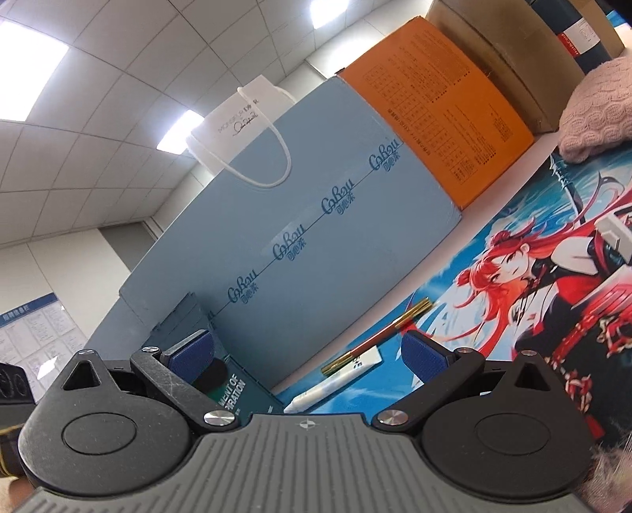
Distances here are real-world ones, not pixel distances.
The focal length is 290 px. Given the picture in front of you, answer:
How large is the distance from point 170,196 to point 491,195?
4.571m

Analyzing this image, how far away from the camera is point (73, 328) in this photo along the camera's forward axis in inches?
75.43

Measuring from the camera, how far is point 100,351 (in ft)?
1.422

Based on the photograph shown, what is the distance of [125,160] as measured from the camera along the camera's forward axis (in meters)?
2.510

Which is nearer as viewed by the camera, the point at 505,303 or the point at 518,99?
the point at 505,303

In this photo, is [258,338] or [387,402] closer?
[387,402]

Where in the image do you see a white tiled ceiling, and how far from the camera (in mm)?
(118, 79), 1540 mm

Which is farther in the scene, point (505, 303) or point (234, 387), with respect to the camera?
point (234, 387)

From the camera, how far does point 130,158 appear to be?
2.562m

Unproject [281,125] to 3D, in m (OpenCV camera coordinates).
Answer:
(-0.031, -0.181, 0.360)

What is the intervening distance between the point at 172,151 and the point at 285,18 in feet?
6.721

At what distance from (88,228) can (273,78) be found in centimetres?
304.3

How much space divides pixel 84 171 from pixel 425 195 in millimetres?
2854

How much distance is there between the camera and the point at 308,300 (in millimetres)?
391

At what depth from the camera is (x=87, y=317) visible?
7.008ft

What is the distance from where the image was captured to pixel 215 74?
2.470m

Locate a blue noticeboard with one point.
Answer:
(35,327)

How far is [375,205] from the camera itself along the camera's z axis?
14.62 inches

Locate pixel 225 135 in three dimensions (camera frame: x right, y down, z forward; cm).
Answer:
(-11.3, -18.0, 38.3)

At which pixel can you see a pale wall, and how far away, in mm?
[59,272], 2119 mm
